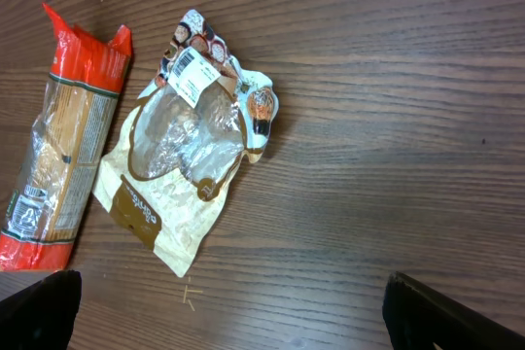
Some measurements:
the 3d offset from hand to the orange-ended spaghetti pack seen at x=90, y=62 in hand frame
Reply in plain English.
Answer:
The orange-ended spaghetti pack seen at x=90, y=62 is 134 millimetres to the left, 43 millimetres up and 244 millimetres forward.
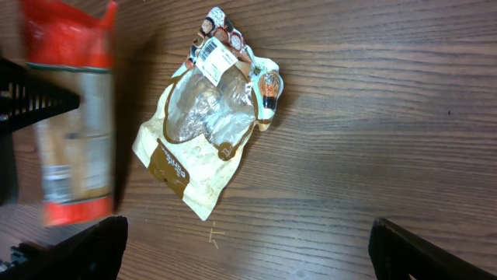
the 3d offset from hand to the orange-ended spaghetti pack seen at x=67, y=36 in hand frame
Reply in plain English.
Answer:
The orange-ended spaghetti pack seen at x=67, y=36 is 188 millimetres to the left, 60 millimetres up and 209 millimetres forward.
